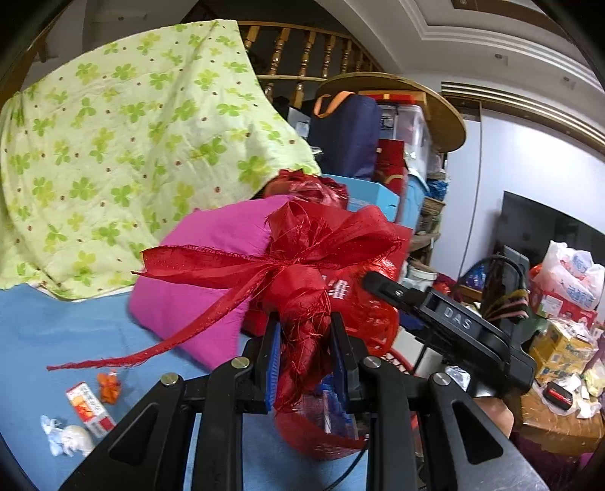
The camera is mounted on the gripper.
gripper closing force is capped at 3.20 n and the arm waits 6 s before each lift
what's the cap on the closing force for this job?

3.20 n

What depth does the camera see the red bow at pixel (299, 271) at, in metres? Reply in plain English.

About 0.117 m.

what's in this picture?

a black gripper in front of a big red ribbon bow, with a purple cushion, a leafy-patterned cloth and lots of household clutter around it.

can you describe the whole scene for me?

it's a cluttered room seen from a gripper, with a frayed red bow between the jaws and a blue surface below. a purple cushion and a pale cloth with green leaf shapes are on the left, and boxes and bags are piled up behind. on the right there's a dark tv and a table covered with packages, and a wooden railing shows near the top.

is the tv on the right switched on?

no, its screen is dark.

